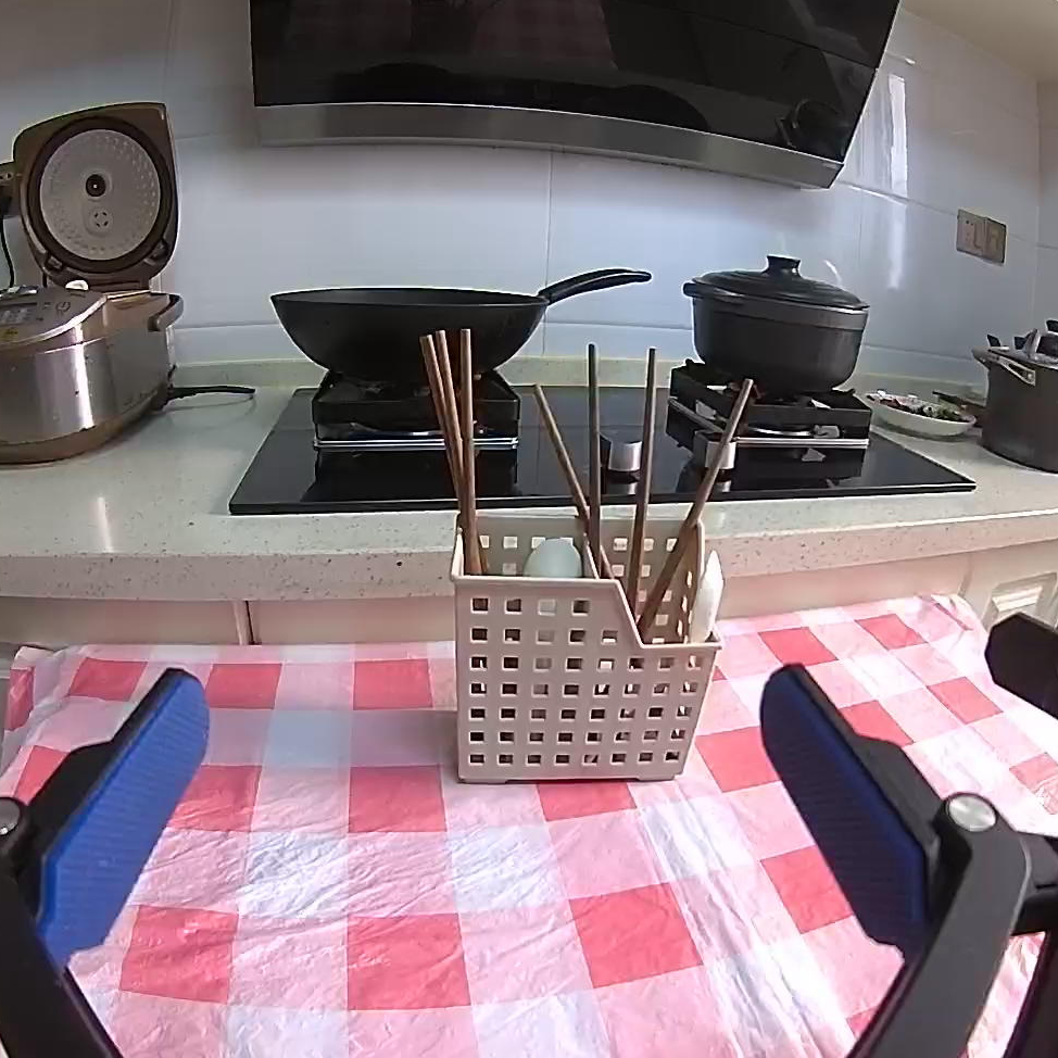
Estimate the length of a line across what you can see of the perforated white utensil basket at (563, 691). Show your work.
Actual size ≈ 14.2 cm
Edges: (457, 647), (719, 645)
Size in the image = √((719 − 457)² + (647 − 645)²) = 262 px
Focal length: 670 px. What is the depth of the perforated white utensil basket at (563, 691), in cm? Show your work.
Depth = focal length × actual size ÷ size in the image = 670 × 14.2 ÷ 262 = 36.3 cm
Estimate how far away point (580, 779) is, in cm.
38.7
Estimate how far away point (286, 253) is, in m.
0.947
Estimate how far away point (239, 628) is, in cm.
50.6
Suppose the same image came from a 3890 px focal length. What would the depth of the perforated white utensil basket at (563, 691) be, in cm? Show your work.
Depth = focal length × actual size ÷ size in the image = 3890 × 14.2 ÷ 262 = 210.8 cm
